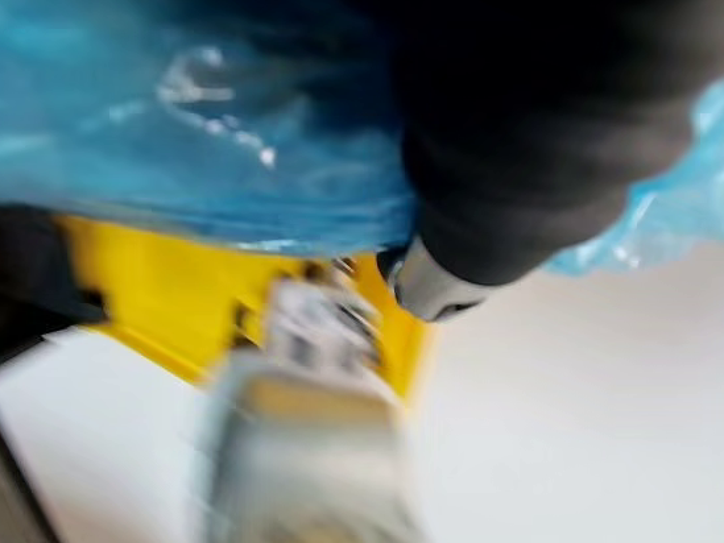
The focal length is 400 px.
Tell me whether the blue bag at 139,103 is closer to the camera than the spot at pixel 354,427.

Yes.

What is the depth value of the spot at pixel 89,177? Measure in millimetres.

88 millimetres, roughly.

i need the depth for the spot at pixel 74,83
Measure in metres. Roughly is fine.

Its depth is about 0.07 metres.

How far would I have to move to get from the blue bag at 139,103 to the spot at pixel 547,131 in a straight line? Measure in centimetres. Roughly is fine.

roughly 7 centimetres

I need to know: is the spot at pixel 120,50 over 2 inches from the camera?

Yes.

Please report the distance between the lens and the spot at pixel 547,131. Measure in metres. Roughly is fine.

About 0.05 metres.

